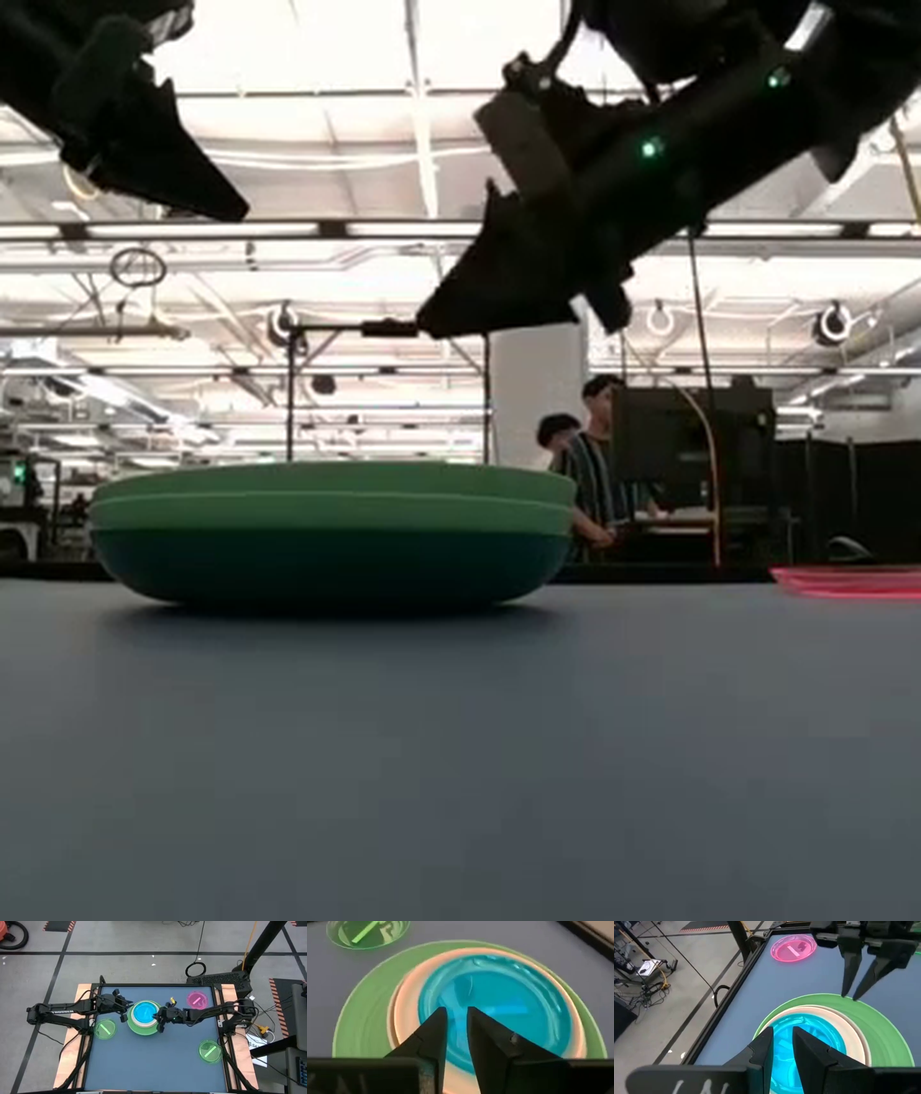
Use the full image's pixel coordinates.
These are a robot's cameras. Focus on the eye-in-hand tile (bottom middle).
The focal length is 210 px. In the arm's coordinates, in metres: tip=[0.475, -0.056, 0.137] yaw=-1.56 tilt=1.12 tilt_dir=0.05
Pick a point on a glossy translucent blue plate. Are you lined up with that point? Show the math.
Glossy translucent blue plate: at (502, 1007)
Where the gripper would land if it went straight down: (455, 1074)
Gap right in the picture ≈ 0.056 m
Gap up in the picture ≈ 0.074 m
Picture right, in the arm's axes = (cos(yaw), sin(yaw)) = (cos(-1.56), sin(-1.56)) = (0.011, -1.000)
Picture up, in the arm's axes = (-sin(yaw), cos(yaw)) = (1.000, 0.011)
Move = gap right × picture right + gap up × picture up = 0.056 × (0.011, -1.000) + 0.074 × (1.000, 0.011) = (0.075, -0.055) m
Target = tip + move = (0.475, -0.056) + (0.075, -0.055) = (0.550, -0.111) m
Distance to move = √(0.075² + (-0.055)²) = 0.093 m
Lined up (within 0.02 m)? 0.093 ≥ 0.02, so no
